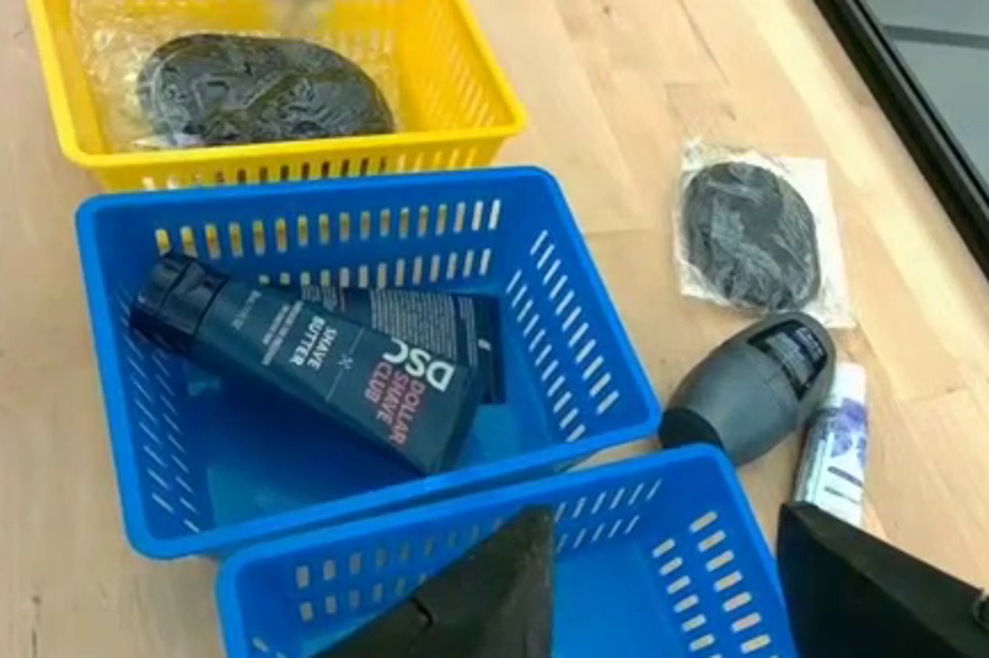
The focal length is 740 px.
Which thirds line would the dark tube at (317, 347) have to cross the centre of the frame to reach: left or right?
right
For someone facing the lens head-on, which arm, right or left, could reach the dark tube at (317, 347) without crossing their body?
right
